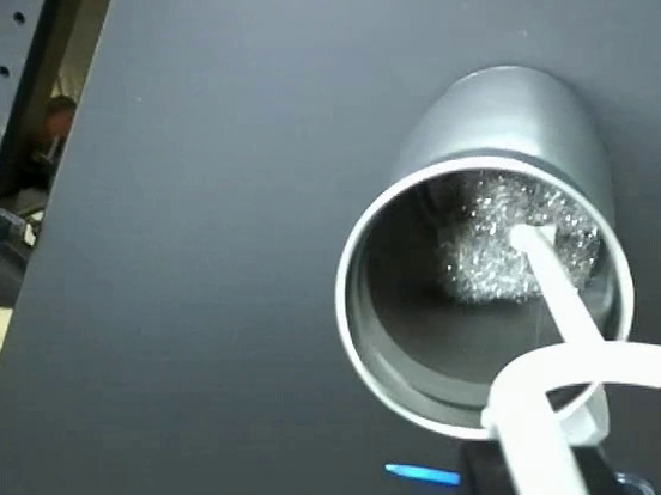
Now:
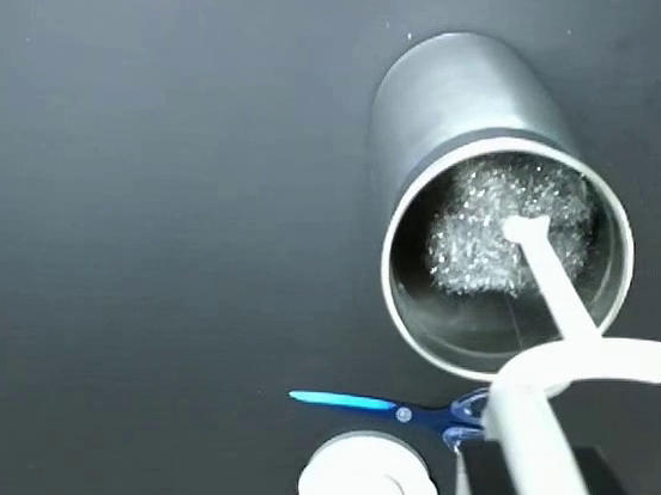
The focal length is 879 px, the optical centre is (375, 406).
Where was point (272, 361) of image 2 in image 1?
[367, 432]
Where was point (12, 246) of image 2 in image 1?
[114, 304]
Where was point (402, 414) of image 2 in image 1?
out of view
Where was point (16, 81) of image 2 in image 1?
[125, 141]
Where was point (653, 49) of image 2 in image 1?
out of view
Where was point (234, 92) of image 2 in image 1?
[339, 153]
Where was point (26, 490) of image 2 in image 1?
out of view
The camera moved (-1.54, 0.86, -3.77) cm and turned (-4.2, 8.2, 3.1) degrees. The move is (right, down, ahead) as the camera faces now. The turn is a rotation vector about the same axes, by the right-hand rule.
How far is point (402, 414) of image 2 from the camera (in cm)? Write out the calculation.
In image 1: out of view, so can't triangulate
Depth by eye ~ 58.2 cm
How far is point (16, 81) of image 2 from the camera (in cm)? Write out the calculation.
In image 1: (125, 141)
Lens distortion: small
With the camera's turn undone = (125, 141) rotated by (4.2, -8.2, -3.1) degrees = (-44, 71)
Parallax in x = -44 - 16 = -60 px
Pixels from centre = -44 - 375 = -419 px
Depth = (focal length * move right - pixels from centre * move ahead) / parallax = (879 * (-1.54) - (-419) * (-3.77)) / (-60) = (-1353.66 - 1579.63) / (-60) = -2933.29 / (-60) = 48.9 cm
